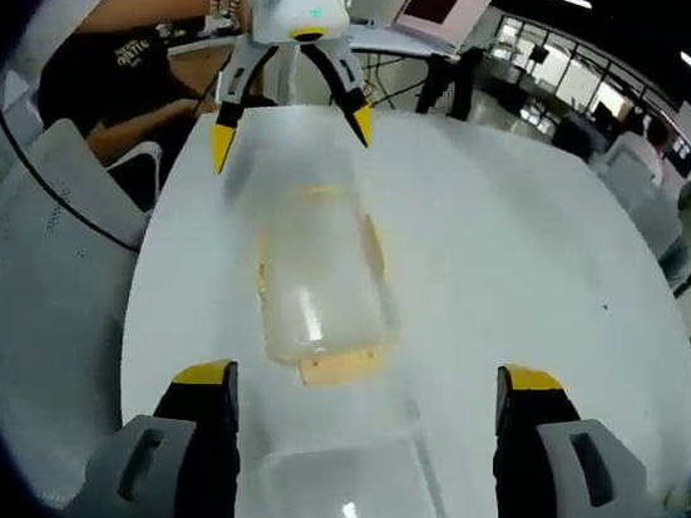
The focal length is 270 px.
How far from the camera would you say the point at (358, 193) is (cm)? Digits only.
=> 31
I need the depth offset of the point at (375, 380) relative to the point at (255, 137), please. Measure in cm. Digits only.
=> -18
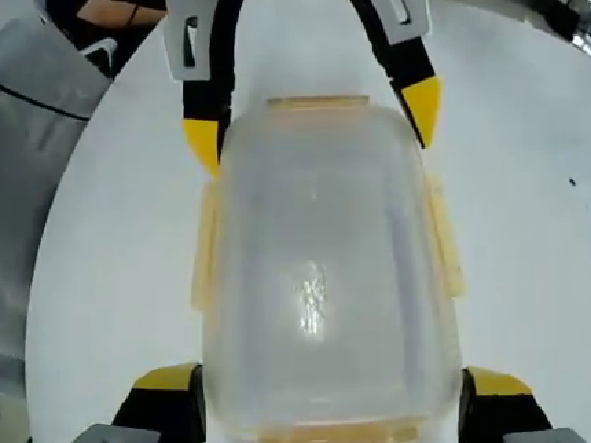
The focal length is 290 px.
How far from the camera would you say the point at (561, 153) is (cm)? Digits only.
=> 23
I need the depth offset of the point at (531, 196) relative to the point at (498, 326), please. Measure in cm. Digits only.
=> 4
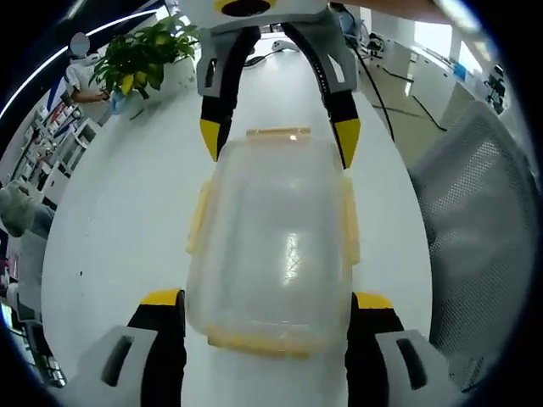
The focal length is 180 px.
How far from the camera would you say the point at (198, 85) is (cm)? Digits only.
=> 11
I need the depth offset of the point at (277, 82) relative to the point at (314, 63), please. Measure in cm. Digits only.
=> 27
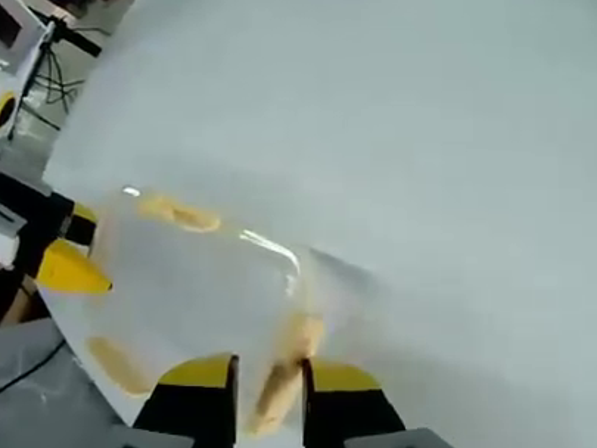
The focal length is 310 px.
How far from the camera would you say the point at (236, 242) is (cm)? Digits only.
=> 23
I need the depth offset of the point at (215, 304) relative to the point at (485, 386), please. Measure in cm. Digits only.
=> 9
